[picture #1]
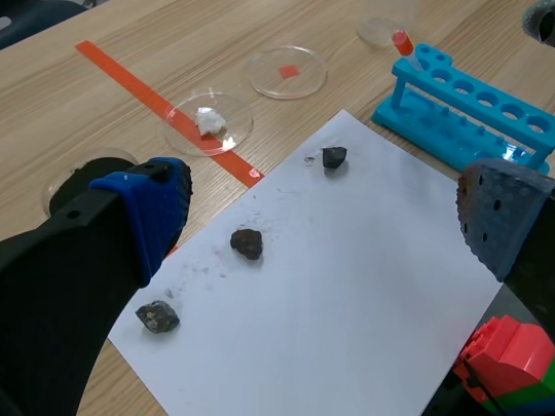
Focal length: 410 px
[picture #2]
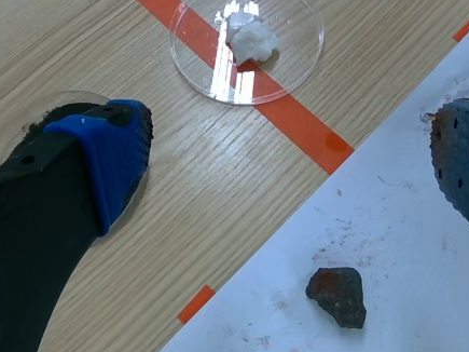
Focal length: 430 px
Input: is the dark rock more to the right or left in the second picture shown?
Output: right
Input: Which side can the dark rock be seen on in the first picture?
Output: left
